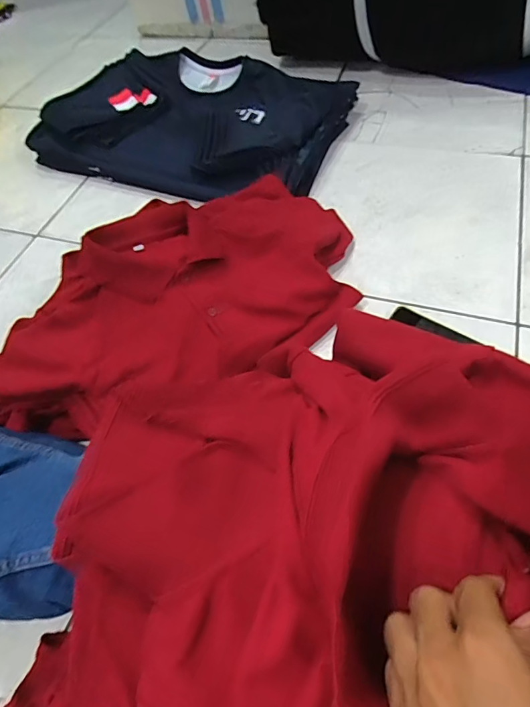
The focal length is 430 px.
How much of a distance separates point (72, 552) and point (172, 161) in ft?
2.352

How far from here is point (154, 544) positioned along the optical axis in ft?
0.864

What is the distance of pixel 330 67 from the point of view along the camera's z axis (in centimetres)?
97.7

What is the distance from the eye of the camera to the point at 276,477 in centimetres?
27.5

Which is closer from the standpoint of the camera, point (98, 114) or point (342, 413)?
point (342, 413)

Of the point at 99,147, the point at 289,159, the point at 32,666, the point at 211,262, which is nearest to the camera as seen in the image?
the point at 32,666

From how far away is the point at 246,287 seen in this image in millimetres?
577

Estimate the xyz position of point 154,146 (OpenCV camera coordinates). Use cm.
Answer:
(-21.0, -39.1, 81.9)

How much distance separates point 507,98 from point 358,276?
1.866 feet

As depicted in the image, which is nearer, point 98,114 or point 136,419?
point 136,419

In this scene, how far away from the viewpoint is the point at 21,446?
1.534 ft

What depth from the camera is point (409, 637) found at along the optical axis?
226mm

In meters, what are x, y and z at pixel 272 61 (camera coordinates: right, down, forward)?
(0.018, -0.668, 0.989)

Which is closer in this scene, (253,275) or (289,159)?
(253,275)

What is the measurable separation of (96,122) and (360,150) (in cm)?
53.2

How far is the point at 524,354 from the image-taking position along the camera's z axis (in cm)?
55.9

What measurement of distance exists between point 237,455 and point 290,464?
3.4cm

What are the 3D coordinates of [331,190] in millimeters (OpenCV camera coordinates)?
(121, -296, 785)

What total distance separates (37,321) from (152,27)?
1.034 m

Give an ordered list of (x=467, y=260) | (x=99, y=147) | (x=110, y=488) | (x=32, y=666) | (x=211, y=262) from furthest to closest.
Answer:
(x=99, y=147)
(x=467, y=260)
(x=211, y=262)
(x=32, y=666)
(x=110, y=488)

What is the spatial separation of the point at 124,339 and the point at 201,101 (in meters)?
0.603

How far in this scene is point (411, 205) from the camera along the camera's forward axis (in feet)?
2.431

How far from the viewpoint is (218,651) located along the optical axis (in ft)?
0.830
